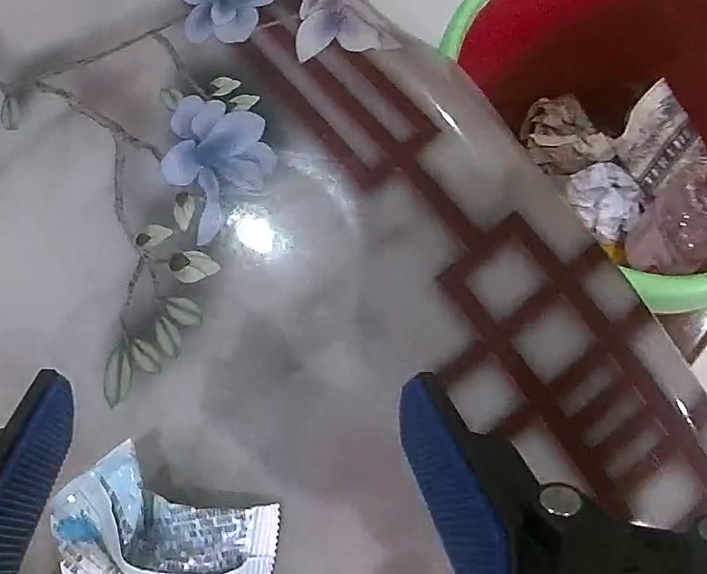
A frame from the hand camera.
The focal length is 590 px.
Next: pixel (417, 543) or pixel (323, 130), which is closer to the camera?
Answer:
pixel (417, 543)
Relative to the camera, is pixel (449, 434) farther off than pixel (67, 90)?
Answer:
no
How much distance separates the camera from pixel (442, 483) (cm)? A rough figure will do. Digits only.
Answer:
10
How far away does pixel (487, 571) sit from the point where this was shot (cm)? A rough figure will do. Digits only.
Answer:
8
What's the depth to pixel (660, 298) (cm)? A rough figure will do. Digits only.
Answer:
26
